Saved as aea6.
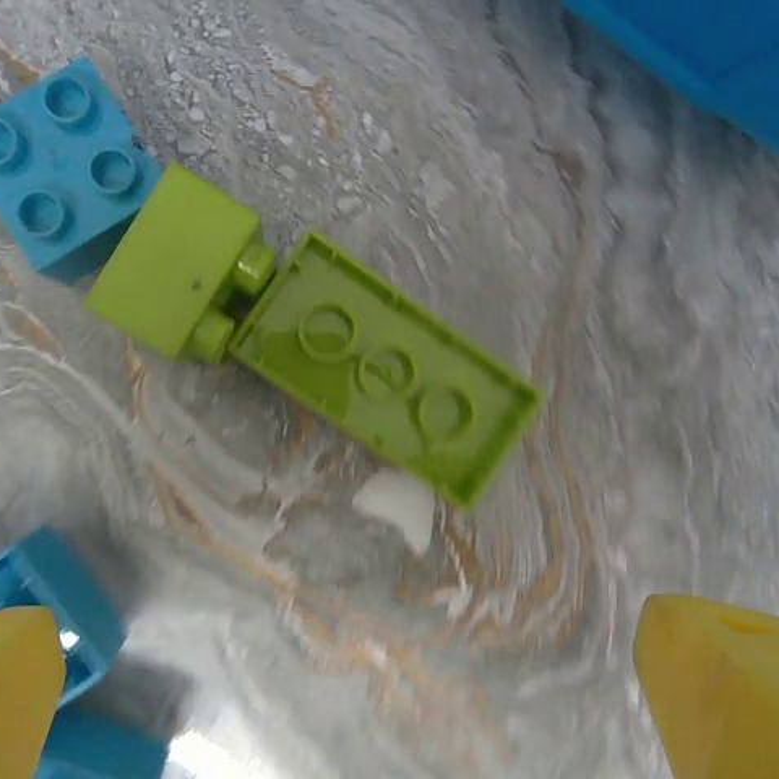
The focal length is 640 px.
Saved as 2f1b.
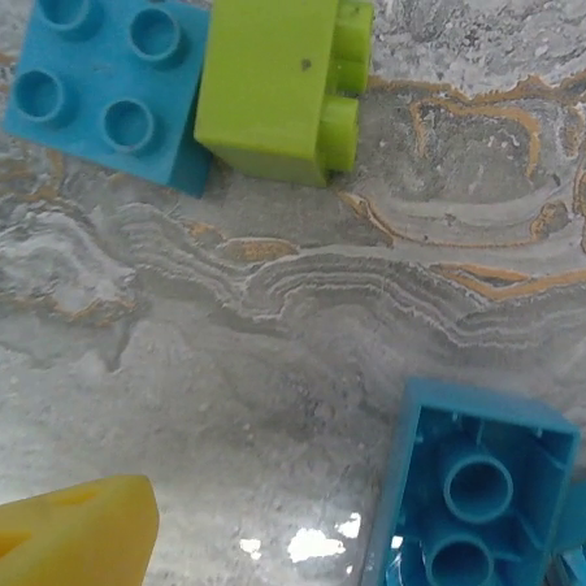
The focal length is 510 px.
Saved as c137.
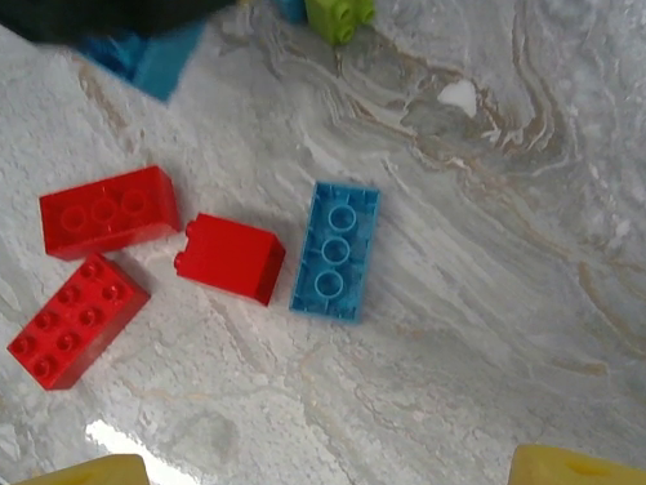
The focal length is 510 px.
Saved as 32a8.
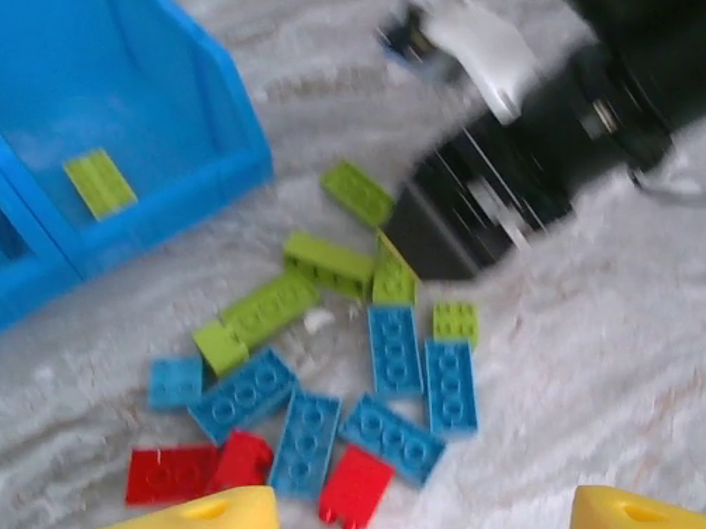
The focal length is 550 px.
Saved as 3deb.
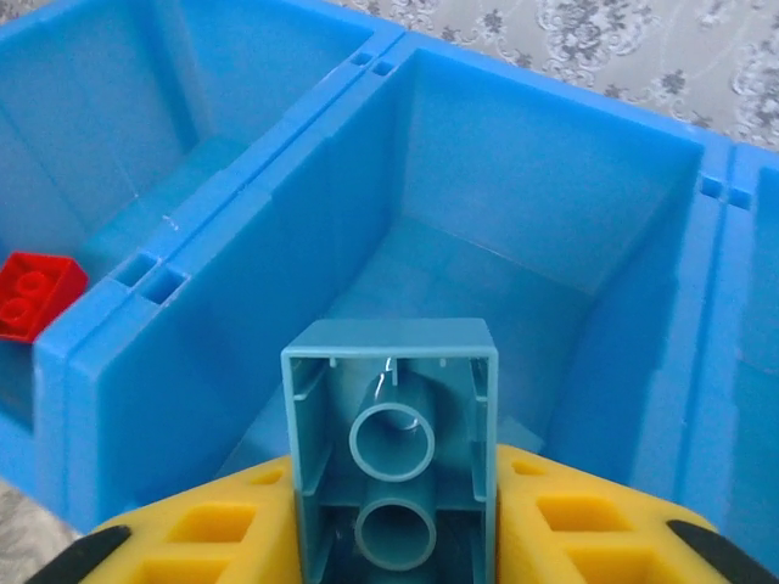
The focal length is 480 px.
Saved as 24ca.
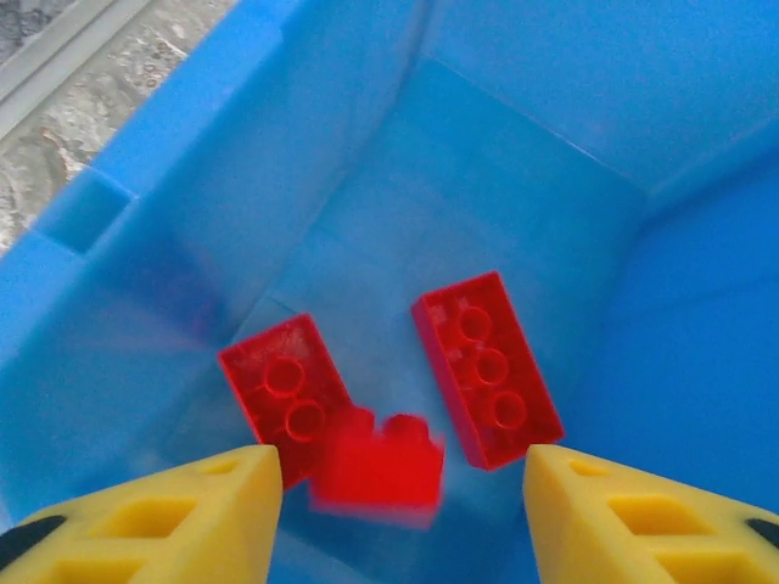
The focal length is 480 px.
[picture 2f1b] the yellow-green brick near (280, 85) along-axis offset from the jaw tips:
0.7 inches
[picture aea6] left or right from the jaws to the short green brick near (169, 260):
left
